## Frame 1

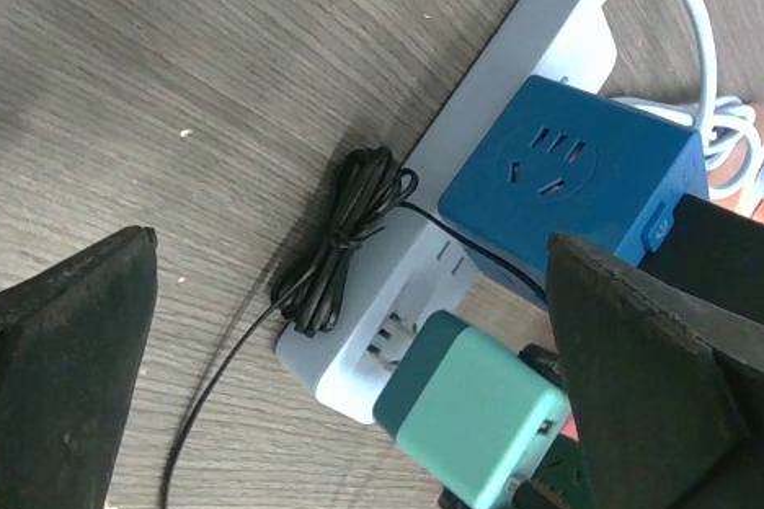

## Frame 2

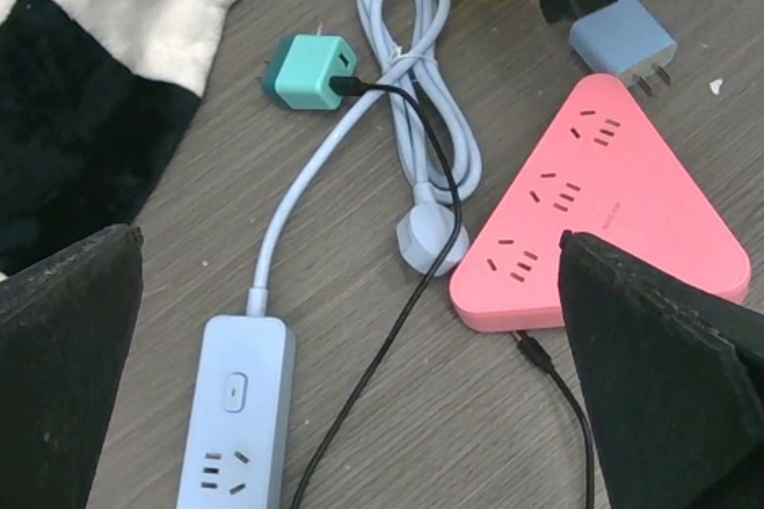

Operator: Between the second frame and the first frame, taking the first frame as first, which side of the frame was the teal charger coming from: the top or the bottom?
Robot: The bottom
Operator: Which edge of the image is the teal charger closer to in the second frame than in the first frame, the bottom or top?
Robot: Top
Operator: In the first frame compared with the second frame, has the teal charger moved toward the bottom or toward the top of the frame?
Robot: Toward the bottom
